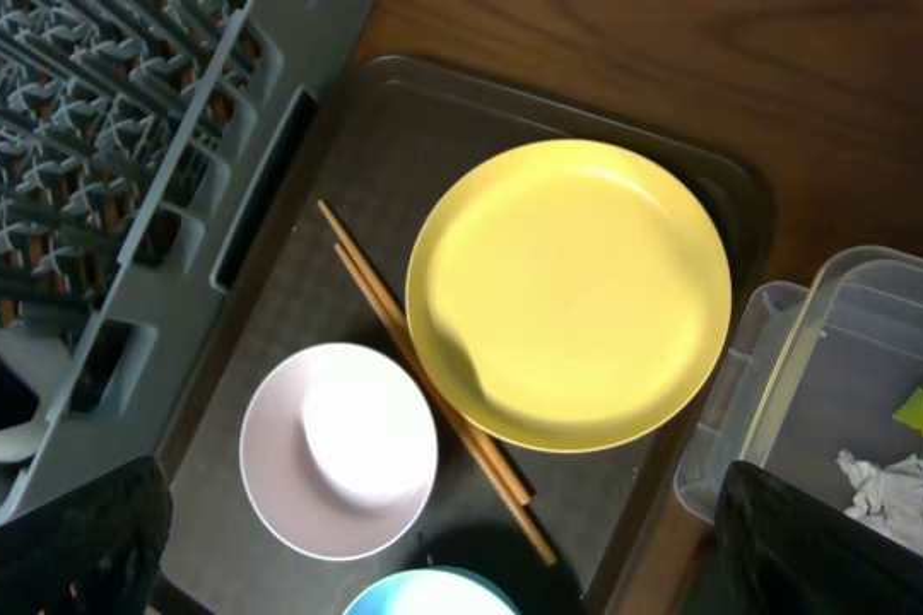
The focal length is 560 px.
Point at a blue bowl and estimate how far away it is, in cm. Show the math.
Location: (443, 590)
Edge pixels: (363, 591), (501, 591)
Apparent size = 501 − 363 = 138 px
Actual size ≈ 7.9 cm
Depth = focal length × actual size ÷ apparent size = 560 × 7.9 ÷ 138 = 32.1 cm
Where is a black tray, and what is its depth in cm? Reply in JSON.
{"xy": [416, 120], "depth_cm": 38.7}
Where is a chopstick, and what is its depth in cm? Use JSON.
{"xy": [400, 332], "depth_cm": 36.3}
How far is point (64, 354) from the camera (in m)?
0.332
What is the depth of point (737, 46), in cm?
34.6
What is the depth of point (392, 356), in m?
0.363
